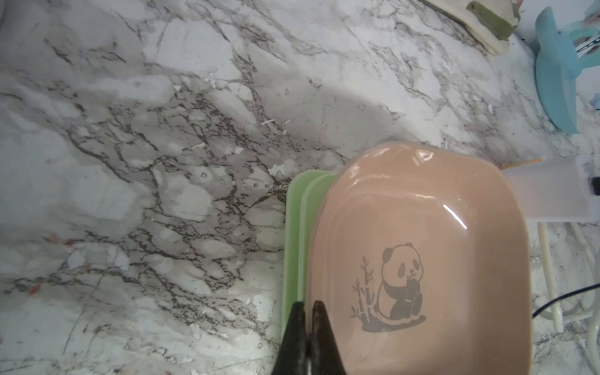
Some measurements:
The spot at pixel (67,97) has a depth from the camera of 4.6 inches.
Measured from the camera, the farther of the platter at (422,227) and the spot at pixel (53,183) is the platter at (422,227).
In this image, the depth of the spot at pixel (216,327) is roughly 5.2 inches.
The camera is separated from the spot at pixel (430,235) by 6.5 inches.
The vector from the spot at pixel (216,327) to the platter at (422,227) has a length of 6.3 inches.
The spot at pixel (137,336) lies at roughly 4.5 inches from the camera.
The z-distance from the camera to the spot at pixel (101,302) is 4.4 inches.
